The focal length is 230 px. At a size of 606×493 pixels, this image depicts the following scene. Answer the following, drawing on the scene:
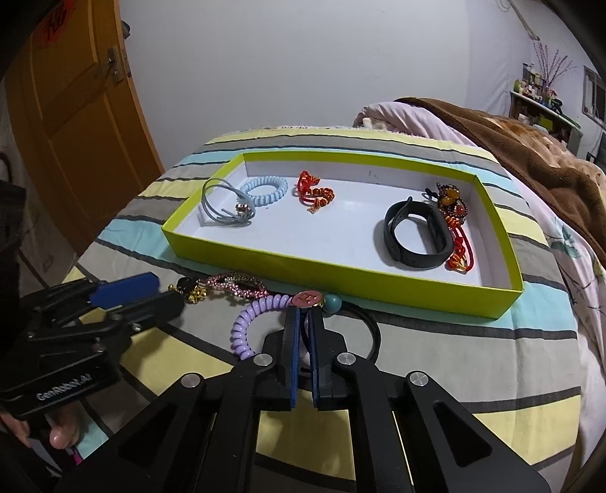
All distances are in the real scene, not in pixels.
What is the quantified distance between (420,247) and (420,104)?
594 millimetres

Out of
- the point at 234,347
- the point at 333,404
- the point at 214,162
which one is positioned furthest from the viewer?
the point at 214,162

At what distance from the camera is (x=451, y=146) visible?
307mm

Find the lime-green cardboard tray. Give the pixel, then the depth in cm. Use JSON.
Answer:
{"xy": [341, 271], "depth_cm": 13.5}

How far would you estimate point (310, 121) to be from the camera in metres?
1.180

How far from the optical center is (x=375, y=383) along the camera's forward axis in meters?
0.063

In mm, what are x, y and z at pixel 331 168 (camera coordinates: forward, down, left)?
(248, -97, -34)

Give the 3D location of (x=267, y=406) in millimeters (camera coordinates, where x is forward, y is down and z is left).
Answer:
(66, 51, 11)

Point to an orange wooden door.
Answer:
[76, 144]

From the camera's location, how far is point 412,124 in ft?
1.565

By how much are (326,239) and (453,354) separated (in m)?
0.130

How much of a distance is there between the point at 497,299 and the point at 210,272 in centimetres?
21.3

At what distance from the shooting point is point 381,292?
13.8 cm

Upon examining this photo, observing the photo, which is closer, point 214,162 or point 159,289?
point 159,289

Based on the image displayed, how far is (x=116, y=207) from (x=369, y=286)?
134.2 cm

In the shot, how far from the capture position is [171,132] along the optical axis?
105.1 cm

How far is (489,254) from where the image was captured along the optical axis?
15.0cm

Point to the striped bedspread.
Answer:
(492, 360)

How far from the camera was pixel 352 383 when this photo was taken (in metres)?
0.067

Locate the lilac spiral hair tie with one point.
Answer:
[244,324]

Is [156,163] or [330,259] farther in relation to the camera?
[156,163]
